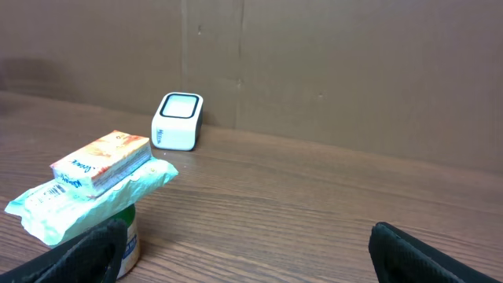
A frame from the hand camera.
the teal pack offset from gripper (L/R) (m; count right as positive)	-0.155
the teal pack forward distance from tips along the gripper's pointing direction (m)	0.089
